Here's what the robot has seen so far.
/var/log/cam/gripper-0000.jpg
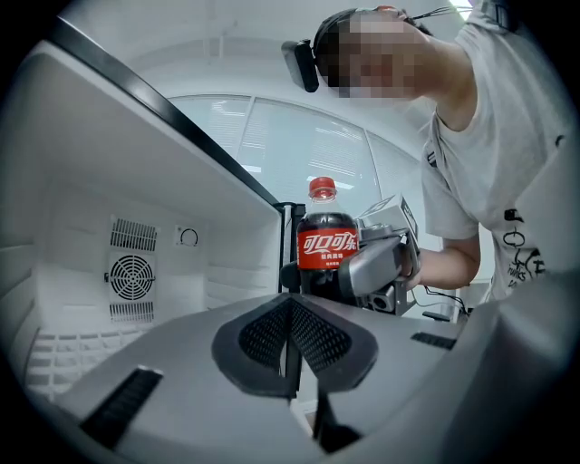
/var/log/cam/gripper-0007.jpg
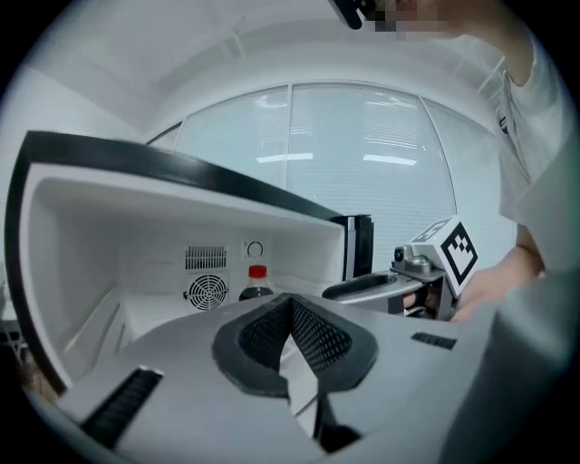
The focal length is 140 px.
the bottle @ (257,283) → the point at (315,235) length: 15 cm
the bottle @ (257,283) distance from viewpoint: 21 cm
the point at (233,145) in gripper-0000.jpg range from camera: 73 cm
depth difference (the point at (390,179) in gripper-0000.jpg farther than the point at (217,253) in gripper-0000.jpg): 73 cm
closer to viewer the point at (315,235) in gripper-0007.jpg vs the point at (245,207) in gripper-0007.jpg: the point at (245,207) in gripper-0007.jpg
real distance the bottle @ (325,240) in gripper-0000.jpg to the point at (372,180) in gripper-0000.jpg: 114 cm
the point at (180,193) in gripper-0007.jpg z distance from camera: 7 cm
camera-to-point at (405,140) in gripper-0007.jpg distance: 62 cm
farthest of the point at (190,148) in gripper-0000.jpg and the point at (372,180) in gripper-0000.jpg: the point at (372,180) in gripper-0000.jpg
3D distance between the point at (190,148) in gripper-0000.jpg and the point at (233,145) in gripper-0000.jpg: 83 cm
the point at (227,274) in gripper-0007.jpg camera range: 29 cm
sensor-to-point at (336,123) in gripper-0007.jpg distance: 70 cm
